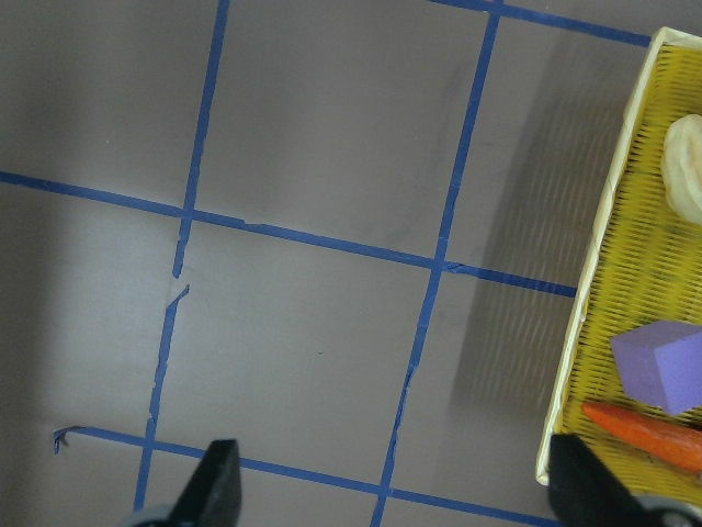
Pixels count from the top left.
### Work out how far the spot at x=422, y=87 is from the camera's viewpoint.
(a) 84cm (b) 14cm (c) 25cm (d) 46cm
(d) 46cm

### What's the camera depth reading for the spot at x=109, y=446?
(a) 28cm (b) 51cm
(b) 51cm

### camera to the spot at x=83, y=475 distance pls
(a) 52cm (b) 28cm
(a) 52cm

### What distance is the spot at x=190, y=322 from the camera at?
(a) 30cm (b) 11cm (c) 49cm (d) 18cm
(c) 49cm

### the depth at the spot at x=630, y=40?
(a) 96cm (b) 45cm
(b) 45cm

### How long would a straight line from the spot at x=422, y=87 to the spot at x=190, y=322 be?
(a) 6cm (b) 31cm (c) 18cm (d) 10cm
(b) 31cm

